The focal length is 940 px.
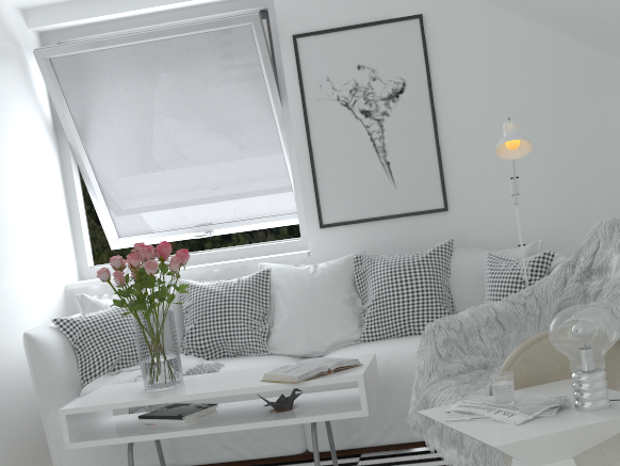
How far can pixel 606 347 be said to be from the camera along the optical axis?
2.40 meters

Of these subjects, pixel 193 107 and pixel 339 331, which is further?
pixel 193 107

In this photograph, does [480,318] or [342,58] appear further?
[342,58]

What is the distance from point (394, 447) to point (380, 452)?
89 mm

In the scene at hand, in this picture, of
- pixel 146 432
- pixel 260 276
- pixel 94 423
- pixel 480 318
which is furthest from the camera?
pixel 260 276

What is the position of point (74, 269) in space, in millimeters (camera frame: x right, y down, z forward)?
(-1385, 216, 5649)

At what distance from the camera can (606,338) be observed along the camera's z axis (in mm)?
2387

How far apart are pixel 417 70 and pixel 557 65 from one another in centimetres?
75

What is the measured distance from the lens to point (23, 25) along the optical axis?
549 cm

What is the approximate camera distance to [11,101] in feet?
17.0

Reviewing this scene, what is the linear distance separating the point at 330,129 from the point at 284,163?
52cm

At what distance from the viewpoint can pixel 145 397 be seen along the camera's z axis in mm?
3711

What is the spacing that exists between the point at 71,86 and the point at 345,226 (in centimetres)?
176

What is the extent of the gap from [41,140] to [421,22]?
7.33 ft

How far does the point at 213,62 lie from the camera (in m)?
5.37

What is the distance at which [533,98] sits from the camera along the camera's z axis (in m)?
5.06

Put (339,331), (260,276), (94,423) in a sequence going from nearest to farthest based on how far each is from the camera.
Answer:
(94,423)
(339,331)
(260,276)

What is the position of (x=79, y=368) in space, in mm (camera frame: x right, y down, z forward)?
(-1136, 670, 4714)

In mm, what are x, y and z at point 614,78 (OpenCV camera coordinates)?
(1620, -823, 4988)

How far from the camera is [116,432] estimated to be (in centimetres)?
379

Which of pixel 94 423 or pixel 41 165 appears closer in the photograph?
pixel 94 423

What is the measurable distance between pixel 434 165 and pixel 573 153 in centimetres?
75

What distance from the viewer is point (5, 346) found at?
15.6ft
